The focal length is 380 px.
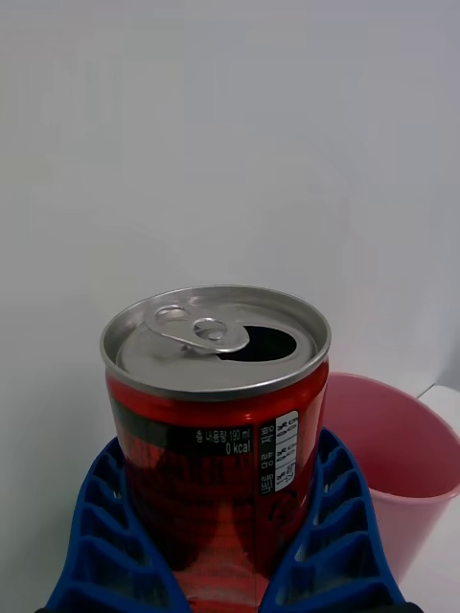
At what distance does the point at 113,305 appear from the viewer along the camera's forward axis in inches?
8.26

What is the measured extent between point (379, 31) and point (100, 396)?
0.311 meters

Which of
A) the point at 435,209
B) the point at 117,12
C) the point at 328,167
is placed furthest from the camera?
the point at 435,209

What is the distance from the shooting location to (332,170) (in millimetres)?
289

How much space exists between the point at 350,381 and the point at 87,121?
14.23 inches

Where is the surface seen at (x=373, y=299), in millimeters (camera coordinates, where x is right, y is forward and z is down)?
(169, 439, -11)

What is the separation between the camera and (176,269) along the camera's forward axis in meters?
0.229

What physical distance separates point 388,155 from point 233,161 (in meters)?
0.184

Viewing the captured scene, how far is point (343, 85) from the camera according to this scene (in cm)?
26.1

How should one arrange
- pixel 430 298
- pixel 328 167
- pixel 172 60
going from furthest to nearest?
pixel 430 298
pixel 328 167
pixel 172 60

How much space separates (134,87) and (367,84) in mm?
192

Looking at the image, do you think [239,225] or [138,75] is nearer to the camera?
[138,75]

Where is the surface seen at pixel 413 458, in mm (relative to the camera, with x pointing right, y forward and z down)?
(191, 387, 155)

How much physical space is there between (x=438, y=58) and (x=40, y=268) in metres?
0.368

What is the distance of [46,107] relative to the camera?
15.1 cm

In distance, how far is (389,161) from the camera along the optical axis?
0.339 metres

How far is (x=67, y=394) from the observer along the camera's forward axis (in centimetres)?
21.3

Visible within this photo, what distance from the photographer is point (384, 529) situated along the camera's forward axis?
0.293 meters

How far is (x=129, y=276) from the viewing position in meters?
0.209

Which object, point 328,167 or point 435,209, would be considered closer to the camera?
point 328,167

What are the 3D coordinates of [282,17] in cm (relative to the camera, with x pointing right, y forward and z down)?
(3.0, 20.6, -16.1)

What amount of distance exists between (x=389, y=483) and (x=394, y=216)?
0.952 feet

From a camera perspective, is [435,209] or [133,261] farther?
[435,209]
